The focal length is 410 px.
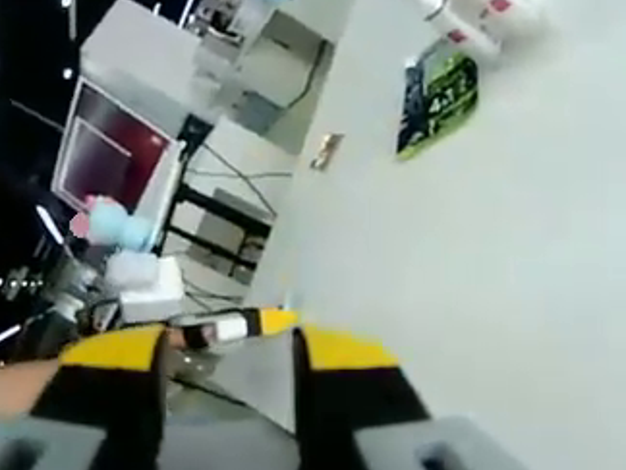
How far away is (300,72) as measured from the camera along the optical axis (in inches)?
148.97

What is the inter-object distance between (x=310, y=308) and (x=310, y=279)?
0.142ft

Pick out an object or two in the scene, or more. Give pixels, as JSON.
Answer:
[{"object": "tilted table", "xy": [623, 238]}]

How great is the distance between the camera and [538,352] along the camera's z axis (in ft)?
0.64

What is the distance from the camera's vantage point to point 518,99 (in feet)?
0.91

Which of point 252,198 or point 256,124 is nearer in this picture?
point 252,198

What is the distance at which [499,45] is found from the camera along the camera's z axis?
0.30 meters

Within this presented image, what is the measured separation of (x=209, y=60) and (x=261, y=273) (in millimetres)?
3803

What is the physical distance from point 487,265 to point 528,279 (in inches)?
1.50

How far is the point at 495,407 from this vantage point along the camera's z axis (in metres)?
0.20

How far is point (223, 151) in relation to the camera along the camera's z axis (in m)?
2.08

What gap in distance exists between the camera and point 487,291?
0.809 ft

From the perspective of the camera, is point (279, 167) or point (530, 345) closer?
point (530, 345)

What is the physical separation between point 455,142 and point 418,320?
155 mm

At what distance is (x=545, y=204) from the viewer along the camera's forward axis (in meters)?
0.23

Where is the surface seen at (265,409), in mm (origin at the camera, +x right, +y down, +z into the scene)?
(-41, 189, 407)

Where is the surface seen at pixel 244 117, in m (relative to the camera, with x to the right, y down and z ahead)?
(-0.761, -1.328, 4.382)
